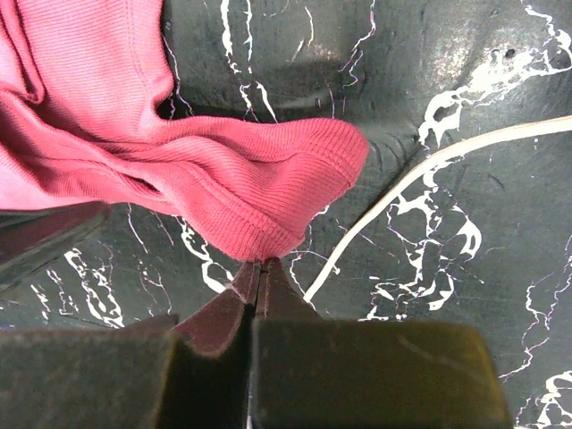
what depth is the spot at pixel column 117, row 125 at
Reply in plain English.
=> Seen from the camera, the spot at pixel column 117, row 125 lies at a depth of 0.215 metres.
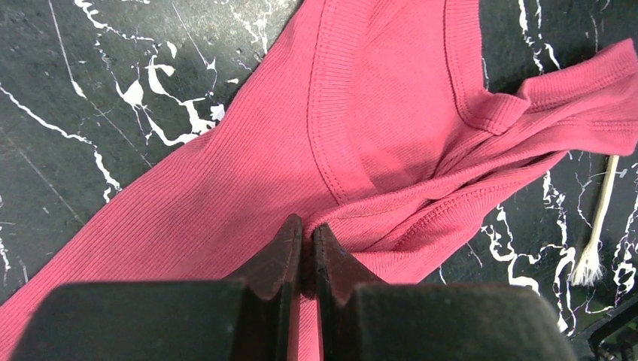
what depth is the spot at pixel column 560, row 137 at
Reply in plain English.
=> Seen from the camera, the spot at pixel column 560, row 137 lies at a depth of 0.164 metres.
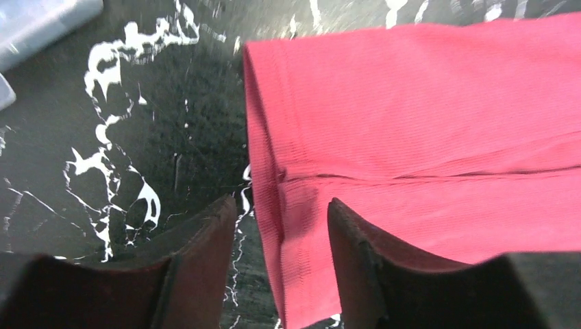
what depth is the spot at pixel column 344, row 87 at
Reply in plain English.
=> Seen from the camera, the spot at pixel column 344, row 87 lies at a depth of 0.150 metres.
